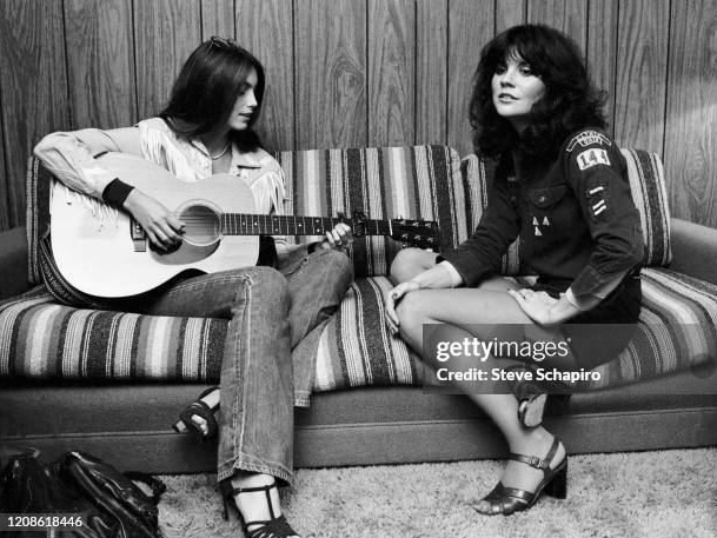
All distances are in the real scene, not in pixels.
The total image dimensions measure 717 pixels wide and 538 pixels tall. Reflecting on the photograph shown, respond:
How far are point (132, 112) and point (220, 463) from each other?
1.42 m

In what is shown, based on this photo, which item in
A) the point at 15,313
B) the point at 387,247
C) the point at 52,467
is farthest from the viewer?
the point at 387,247

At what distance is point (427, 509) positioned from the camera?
161 centimetres

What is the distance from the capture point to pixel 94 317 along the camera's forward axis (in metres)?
1.72

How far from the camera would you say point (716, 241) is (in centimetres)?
215

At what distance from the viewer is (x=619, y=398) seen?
5.93 ft

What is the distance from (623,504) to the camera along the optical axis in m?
1.63

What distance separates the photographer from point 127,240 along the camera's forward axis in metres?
1.81

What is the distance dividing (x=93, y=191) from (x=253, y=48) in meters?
0.91

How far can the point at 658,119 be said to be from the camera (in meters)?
2.69

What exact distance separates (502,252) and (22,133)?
5.39 feet

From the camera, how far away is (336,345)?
5.70 feet

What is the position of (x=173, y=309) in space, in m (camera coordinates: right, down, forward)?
(-0.45, 0.10, 1.79)

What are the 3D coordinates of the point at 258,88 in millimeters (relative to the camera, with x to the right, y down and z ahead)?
(-294, -529, 2168)

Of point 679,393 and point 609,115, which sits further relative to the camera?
point 609,115

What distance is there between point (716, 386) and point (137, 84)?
6.47 ft

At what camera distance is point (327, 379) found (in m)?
1.71

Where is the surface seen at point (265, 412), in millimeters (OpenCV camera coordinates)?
(-193, 299, 1535)

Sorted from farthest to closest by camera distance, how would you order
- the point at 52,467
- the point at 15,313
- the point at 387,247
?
1. the point at 387,247
2. the point at 15,313
3. the point at 52,467

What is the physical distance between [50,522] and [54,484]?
0.10 meters

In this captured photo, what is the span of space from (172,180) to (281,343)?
21.9 inches

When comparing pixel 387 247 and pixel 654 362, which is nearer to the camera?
pixel 654 362

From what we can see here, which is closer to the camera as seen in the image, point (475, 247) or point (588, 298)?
point (588, 298)
